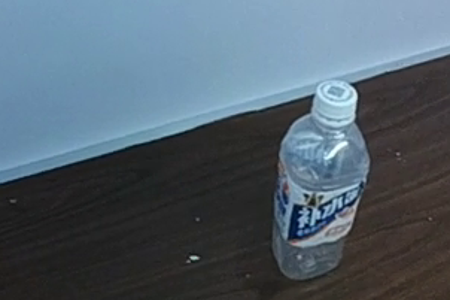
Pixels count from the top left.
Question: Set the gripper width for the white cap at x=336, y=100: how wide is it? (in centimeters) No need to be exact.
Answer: Around 3 cm, I'd say.

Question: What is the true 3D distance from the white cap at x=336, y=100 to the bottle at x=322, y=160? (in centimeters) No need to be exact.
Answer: 4 cm

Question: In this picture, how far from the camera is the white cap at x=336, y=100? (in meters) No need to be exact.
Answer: Looks like 0.33 m.

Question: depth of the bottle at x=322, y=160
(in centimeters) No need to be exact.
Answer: Its depth is about 35 cm.

